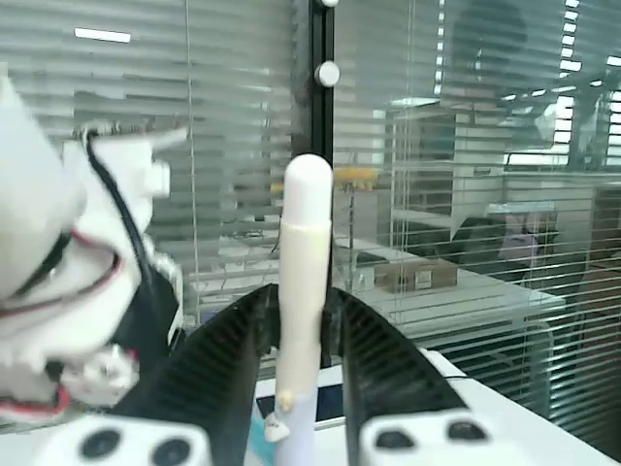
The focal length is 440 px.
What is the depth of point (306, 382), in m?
0.14
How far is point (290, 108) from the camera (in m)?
0.67
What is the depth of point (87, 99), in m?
0.57
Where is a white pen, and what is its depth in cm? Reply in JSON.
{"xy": [307, 204], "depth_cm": 11.6}
